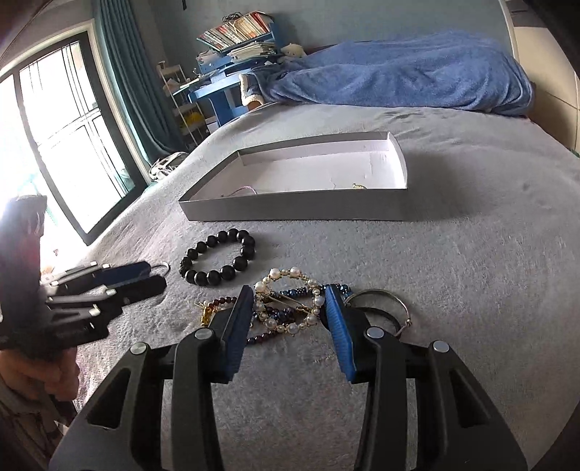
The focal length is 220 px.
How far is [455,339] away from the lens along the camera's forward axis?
10.6cm

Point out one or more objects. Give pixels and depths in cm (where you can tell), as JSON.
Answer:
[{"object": "pearl bracelet", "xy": [294, 272]}, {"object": "bangle", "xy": [163, 266]}, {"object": "shallow grey box", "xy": [290, 210], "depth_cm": 23.9}, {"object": "black ring", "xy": [381, 313]}, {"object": "black bead bracelet", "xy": [212, 277]}, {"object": "dark red bead string", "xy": [225, 301]}]

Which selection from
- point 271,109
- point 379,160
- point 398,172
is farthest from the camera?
point 271,109

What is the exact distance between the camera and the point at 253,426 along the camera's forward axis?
0.326ft

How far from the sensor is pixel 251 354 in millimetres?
143

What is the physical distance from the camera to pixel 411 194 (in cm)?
23.5

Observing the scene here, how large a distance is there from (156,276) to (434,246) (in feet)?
0.788

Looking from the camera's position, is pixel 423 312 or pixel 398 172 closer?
pixel 423 312

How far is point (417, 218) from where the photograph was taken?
202mm

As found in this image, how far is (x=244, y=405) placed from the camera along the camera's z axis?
11.2cm

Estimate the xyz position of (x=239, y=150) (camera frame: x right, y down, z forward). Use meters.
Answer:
(-0.096, -0.175, 0.417)

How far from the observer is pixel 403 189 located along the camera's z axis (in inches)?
7.08

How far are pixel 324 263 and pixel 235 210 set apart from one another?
0.430 feet

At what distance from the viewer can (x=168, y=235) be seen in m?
0.308

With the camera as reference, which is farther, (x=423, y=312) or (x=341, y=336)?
(x=423, y=312)

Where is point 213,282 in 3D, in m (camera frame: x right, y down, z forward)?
(-0.070, 0.043, 0.203)

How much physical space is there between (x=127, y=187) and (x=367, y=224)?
2259 millimetres

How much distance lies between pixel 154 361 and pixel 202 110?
2.441m
